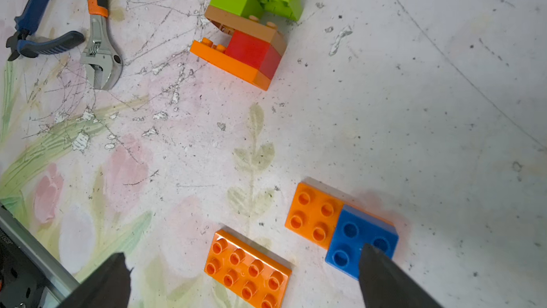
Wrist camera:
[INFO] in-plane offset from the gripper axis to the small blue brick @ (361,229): 0.068 m to the right, 0.035 m down
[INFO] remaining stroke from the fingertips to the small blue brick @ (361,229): 0.047 m
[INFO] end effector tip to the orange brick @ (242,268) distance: 0.119 m
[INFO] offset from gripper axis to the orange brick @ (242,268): 0.001 m to the left, 0.098 m down
